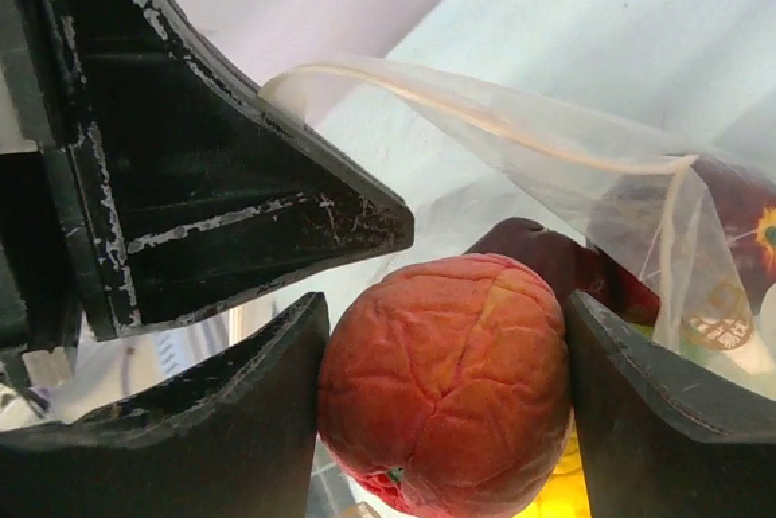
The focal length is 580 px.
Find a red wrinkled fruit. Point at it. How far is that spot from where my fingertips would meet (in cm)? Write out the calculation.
Where the fingertips would meet: pixel (447, 306), depth: about 14.9 cm
Red wrinkled fruit: pixel (443, 377), depth: about 11.8 cm
Ahead = object depth - fingertip depth = 11.8 - 14.9 = -3.1 cm
Right of the fingertips: about -0.1 cm
Down from the fingertips: about 1.1 cm
Total distance = sqrt(ahead^2 + right^2 + down^2) = sqrt((-3.1)^2 + (-0.1)^2 + 1.1^2) = 3.3 cm
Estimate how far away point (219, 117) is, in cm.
13.2
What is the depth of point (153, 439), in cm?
6.0
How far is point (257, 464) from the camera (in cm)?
9.1
